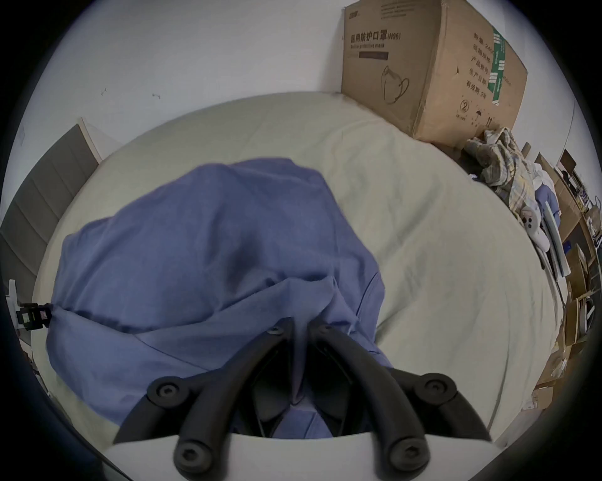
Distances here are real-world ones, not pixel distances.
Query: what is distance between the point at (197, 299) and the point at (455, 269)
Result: Approximately 10 inches.
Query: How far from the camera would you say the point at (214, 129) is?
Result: Approximately 15 inches.
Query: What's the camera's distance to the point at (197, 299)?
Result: Approximately 5 inches.
